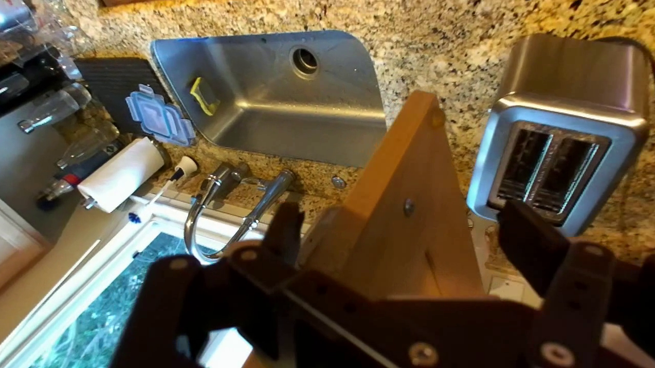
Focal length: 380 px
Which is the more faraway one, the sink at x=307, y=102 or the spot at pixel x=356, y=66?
the sink at x=307, y=102

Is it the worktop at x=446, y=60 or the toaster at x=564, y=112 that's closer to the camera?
the toaster

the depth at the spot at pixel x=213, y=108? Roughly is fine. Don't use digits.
one hundred thirty-nine centimetres

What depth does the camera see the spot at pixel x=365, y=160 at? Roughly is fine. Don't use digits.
one hundred nine centimetres

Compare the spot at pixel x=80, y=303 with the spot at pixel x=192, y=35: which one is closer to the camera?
the spot at pixel x=192, y=35

